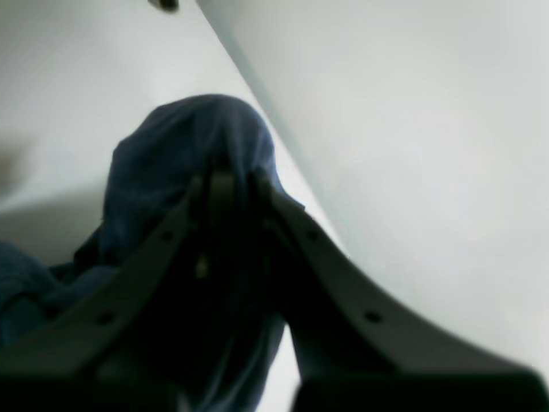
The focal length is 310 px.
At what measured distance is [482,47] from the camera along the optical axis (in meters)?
0.437

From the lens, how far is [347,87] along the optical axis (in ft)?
1.799

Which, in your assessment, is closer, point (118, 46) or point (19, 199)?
point (19, 199)

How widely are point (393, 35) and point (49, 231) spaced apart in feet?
1.707

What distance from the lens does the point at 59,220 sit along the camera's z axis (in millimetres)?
291

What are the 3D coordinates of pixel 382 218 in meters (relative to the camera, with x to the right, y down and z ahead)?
(0.196, 0.024, 0.604)

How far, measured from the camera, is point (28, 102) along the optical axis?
0.305 meters

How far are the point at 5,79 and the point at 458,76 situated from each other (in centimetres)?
56.2

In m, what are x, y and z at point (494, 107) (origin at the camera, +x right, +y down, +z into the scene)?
(0.297, -0.134, 0.459)

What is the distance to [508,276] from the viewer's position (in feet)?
1.731

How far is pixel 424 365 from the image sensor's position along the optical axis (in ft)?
0.165

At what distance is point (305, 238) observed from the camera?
85mm

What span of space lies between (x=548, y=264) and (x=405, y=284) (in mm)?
207

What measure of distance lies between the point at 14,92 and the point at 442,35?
0.534 metres

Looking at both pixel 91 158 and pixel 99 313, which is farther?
pixel 91 158

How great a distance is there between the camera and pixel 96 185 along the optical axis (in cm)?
32.5

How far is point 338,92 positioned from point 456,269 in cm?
36.1

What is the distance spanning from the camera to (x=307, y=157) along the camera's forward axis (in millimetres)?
639

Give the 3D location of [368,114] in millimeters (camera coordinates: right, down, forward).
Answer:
(155, -154, 546)

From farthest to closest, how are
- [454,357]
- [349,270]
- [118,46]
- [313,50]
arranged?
[313,50] → [118,46] → [349,270] → [454,357]

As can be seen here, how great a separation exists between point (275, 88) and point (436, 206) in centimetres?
35.6

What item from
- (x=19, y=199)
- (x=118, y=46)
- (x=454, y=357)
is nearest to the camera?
(x=454, y=357)

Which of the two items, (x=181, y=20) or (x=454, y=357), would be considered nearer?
(x=454, y=357)
